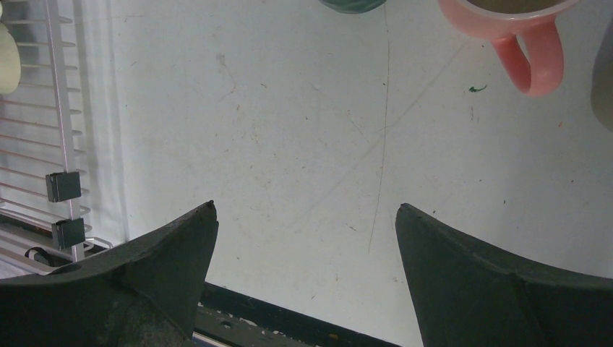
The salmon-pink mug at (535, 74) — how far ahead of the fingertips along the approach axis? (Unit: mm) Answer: 55 mm or so.
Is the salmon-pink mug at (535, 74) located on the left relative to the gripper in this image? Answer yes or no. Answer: No
